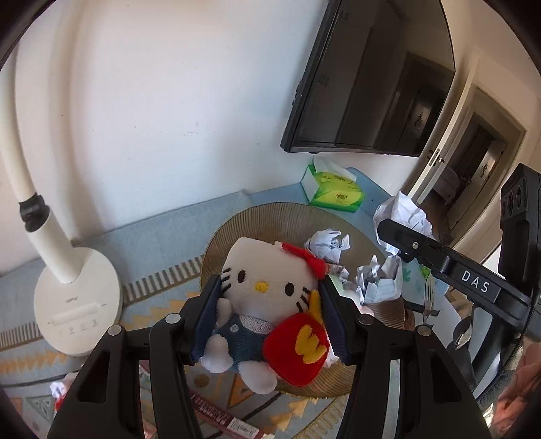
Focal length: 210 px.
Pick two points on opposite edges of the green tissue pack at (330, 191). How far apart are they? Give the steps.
True span ≈ 16.1 cm
Endpoints: (301, 180), (361, 203)
Span in the image = sqrt((361 - 301)^2 + (203 - 180)^2) = 64 px
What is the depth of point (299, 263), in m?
0.110
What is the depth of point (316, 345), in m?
0.088
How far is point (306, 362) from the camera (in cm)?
8.3
